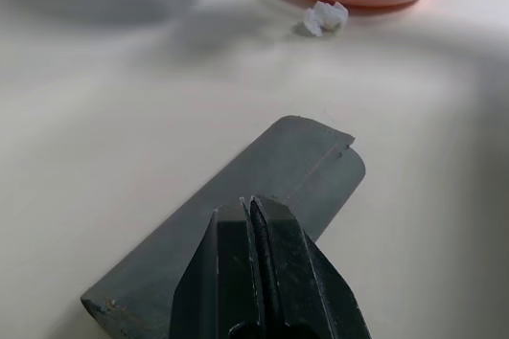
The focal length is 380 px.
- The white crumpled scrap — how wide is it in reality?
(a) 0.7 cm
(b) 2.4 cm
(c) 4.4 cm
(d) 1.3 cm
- (b)
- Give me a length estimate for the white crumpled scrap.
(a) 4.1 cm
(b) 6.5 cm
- (a)
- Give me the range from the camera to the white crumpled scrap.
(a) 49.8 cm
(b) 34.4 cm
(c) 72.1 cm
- (b)
